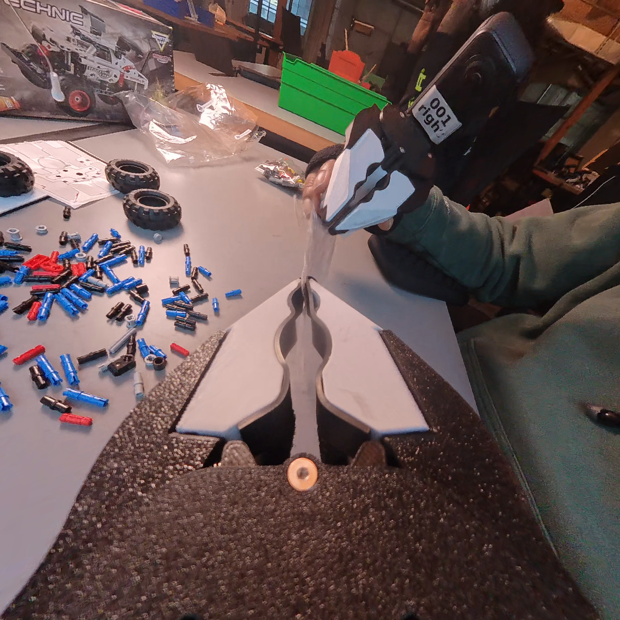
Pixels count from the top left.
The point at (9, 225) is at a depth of 23 cm.
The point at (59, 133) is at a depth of 37 cm.
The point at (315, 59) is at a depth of 408 cm.
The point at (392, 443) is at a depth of 6 cm.
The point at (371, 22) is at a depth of 413 cm.
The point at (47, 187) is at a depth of 28 cm.
